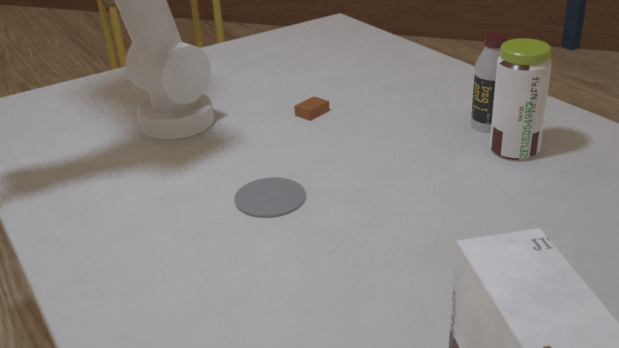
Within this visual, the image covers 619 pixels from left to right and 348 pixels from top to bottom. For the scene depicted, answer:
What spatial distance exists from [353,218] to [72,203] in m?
0.369

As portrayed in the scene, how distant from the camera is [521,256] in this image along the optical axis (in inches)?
16.47

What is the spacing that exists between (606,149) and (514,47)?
0.207 meters

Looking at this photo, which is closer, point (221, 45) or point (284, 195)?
point (284, 195)

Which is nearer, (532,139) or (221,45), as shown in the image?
(532,139)

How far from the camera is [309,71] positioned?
1.246m

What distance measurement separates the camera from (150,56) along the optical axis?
982 millimetres

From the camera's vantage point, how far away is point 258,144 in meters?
1.006

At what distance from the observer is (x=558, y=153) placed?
0.937 m

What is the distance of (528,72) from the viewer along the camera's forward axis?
857 mm

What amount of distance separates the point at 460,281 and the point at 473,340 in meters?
0.037

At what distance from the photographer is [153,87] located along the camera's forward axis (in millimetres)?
1004

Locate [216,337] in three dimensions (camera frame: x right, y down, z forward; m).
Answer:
(-0.090, 0.159, 0.662)

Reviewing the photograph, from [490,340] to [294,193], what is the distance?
1.633ft

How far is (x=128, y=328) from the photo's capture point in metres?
0.679

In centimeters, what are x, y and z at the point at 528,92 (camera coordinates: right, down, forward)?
(28.1, -10.4, 87.1)

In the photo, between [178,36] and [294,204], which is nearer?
[294,204]

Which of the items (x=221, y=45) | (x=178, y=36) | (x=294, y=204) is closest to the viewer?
(x=294, y=204)

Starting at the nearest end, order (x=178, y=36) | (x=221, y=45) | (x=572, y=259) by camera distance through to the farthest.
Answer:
(x=572, y=259), (x=178, y=36), (x=221, y=45)

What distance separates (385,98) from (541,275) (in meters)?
0.747

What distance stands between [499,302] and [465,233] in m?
0.412

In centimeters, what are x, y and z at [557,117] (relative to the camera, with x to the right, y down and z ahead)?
(37.7, -8.5, 103.1)

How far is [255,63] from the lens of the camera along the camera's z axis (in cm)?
129.3
